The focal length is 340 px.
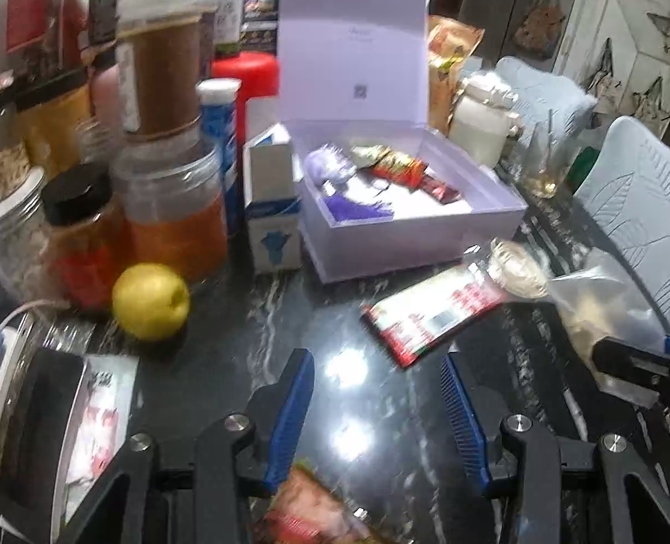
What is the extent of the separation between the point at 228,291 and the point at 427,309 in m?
0.162

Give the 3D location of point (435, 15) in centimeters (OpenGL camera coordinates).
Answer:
(103.1, 288.9, -285.9)

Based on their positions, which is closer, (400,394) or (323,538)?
(323,538)

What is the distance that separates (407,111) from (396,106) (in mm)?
20

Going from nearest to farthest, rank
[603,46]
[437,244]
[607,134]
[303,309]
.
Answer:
[303,309]
[437,244]
[607,134]
[603,46]

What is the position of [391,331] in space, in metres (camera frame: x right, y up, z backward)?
(0.041, -0.044, -0.245)

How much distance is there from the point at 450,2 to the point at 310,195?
4010 mm

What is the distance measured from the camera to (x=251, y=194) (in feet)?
0.758

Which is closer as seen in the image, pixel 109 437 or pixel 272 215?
pixel 109 437

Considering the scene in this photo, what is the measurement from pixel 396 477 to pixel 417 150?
44.1 cm

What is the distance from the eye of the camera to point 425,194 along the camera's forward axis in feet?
1.343

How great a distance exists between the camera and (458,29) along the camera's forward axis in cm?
39.1

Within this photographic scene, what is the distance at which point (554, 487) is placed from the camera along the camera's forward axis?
0.047 m

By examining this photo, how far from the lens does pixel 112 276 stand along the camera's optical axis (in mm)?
216

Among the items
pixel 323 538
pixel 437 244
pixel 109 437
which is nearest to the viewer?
pixel 323 538

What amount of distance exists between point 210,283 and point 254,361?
0.267 ft

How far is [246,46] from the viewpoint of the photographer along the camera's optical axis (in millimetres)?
334

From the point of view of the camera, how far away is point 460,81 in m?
0.429

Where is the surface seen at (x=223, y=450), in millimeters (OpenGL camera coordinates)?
(-27, -41, -67)

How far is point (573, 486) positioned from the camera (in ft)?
0.183

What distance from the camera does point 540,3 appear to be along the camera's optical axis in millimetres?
1441

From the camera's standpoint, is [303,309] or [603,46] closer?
[303,309]

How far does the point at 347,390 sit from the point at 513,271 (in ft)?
0.656
